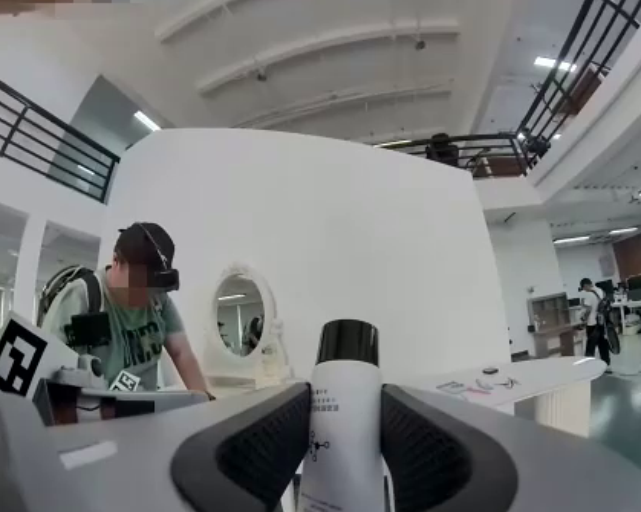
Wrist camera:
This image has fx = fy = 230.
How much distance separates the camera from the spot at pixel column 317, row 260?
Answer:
155.5 centimeters
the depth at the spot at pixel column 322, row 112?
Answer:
542.4 centimeters
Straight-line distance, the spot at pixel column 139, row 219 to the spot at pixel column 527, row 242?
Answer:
591.2 centimeters
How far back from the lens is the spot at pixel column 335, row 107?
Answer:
526.1 centimeters
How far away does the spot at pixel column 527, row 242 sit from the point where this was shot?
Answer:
331.7 centimeters
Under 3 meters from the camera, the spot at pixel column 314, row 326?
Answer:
yes
